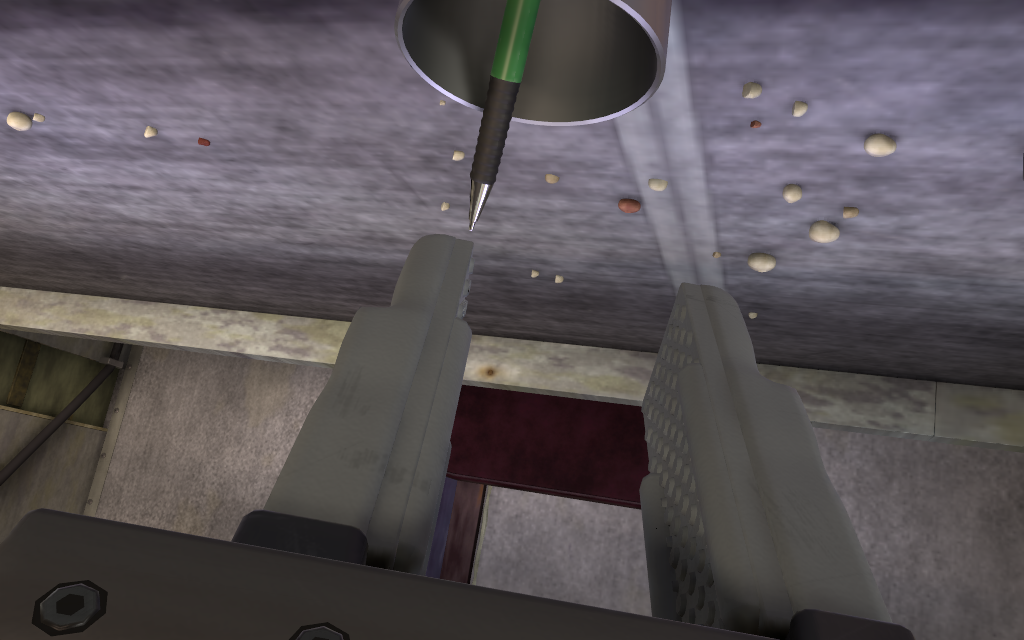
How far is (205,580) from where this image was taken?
62 millimetres

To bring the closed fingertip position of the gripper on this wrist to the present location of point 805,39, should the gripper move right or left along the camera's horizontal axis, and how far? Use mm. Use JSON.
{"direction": "right", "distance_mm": 111}

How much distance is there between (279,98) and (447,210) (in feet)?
0.52

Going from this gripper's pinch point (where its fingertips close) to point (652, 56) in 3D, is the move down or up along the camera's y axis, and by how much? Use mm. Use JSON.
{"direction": "up", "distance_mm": 79}

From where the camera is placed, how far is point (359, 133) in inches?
19.45

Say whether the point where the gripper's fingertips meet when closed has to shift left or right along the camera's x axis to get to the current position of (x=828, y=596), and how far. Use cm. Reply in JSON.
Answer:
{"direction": "right", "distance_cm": 2.3}

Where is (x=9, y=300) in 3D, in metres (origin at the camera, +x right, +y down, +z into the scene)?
(-0.711, -0.028, 1.162)

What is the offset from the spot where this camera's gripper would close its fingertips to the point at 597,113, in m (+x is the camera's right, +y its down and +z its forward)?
(0.018, -0.067, 0.110)

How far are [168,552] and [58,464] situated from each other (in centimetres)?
184.5

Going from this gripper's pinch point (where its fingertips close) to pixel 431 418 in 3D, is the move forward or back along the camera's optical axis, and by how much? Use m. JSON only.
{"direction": "back", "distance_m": 0.053}

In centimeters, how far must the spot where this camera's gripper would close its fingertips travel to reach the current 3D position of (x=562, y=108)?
13.7

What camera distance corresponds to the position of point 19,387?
1564mm

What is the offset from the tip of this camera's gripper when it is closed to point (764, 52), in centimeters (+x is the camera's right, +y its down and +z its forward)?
(9.8, -11.5, 19.7)

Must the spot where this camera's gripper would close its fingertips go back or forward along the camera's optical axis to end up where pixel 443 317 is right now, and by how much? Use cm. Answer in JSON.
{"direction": "back", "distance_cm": 3.2}

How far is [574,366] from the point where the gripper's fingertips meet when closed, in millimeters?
767

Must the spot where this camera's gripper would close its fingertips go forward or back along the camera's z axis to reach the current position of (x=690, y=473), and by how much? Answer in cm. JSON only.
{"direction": "back", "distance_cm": 3.8}

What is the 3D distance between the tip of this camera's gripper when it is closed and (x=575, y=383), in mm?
763

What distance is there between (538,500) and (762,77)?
47.32 inches

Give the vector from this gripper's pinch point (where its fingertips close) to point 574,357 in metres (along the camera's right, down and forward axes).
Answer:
(0.061, 0.041, 0.766)

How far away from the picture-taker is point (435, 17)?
0.844 feet
